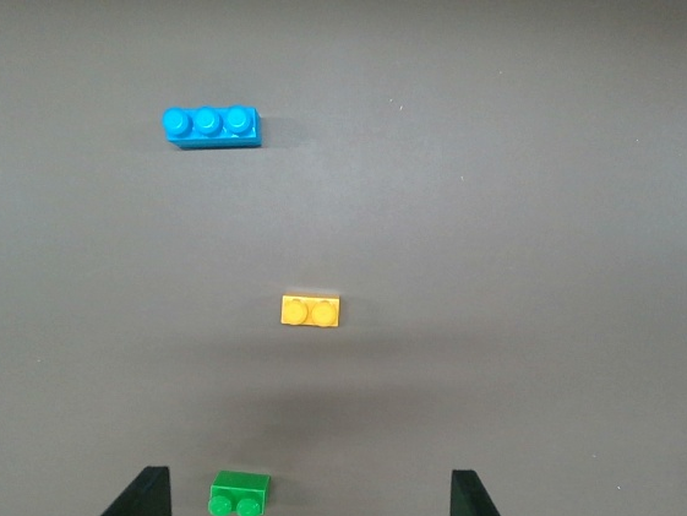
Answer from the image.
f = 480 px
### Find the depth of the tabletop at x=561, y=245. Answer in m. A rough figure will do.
0.55 m.

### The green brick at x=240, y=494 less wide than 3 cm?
Nope.

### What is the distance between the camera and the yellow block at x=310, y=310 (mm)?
522 mm.

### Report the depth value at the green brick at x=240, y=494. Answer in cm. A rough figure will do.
55 cm.

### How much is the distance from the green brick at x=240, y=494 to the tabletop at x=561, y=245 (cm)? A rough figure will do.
47 cm.

